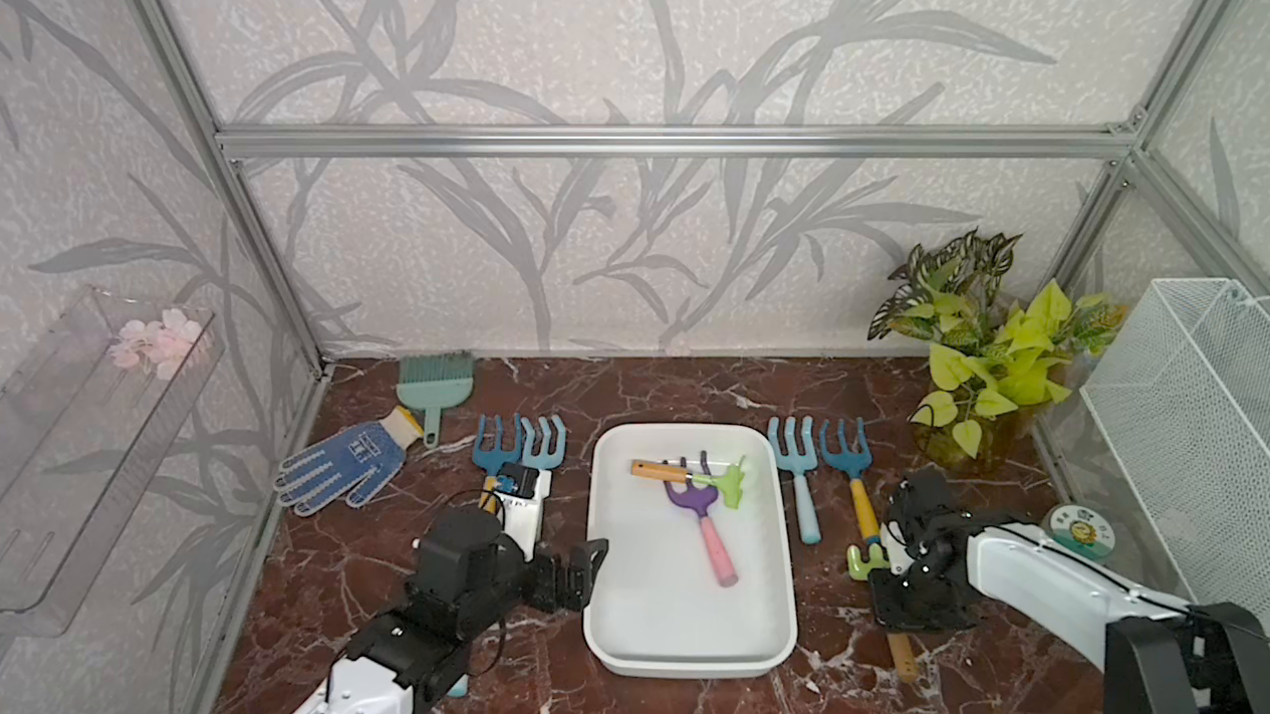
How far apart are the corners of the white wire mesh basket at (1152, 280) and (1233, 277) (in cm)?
9.3
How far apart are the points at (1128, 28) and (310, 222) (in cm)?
109.0
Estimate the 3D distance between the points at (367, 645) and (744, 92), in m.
0.772
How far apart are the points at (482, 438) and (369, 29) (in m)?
0.554
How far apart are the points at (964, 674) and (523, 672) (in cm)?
53.3
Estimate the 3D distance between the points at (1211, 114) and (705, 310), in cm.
68.3
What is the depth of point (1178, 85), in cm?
89.2
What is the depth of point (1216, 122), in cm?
86.1
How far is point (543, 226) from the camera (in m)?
1.085
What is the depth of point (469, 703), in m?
0.868
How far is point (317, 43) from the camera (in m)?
0.880
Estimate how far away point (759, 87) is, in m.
0.935
